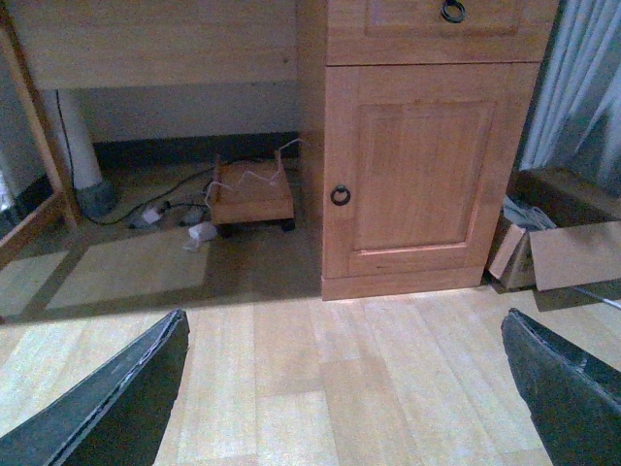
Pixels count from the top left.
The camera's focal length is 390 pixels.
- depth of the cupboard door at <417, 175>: 808 mm.
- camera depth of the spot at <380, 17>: 648 mm.
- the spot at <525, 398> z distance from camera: 91 mm.
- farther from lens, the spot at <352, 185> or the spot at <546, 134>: The spot at <546, 134>.
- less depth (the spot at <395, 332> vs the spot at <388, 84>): The spot at <388, 84>.
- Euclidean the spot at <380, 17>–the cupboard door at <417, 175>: 308 mm.
